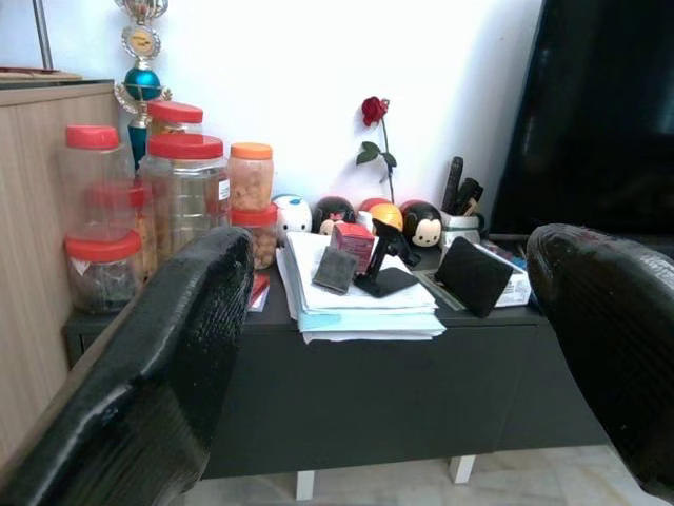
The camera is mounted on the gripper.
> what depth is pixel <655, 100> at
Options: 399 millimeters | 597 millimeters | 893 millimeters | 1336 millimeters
893 millimeters
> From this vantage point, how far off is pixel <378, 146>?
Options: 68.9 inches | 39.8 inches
39.8 inches
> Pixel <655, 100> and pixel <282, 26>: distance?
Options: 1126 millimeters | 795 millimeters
795 millimeters
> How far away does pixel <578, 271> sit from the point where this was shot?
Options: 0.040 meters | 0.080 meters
0.080 meters
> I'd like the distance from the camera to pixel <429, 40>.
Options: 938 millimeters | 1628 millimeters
938 millimeters
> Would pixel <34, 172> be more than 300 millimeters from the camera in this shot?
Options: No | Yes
Yes
